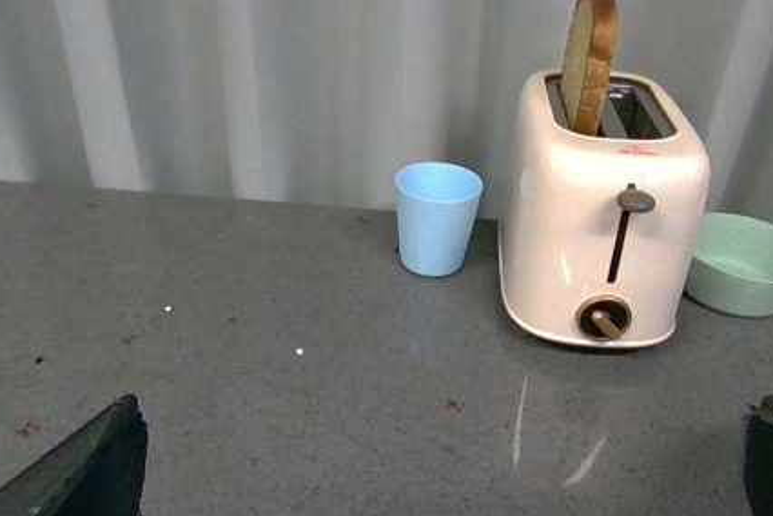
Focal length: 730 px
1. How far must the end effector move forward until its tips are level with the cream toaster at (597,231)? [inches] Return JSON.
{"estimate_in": 14.5}
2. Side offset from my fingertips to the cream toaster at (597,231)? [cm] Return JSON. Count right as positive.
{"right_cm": 14.4}
